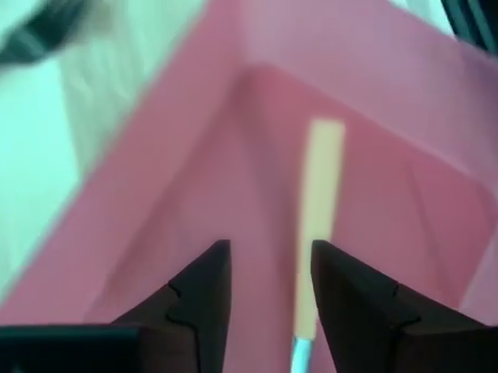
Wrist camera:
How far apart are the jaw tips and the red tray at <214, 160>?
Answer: The gap is 9 cm.
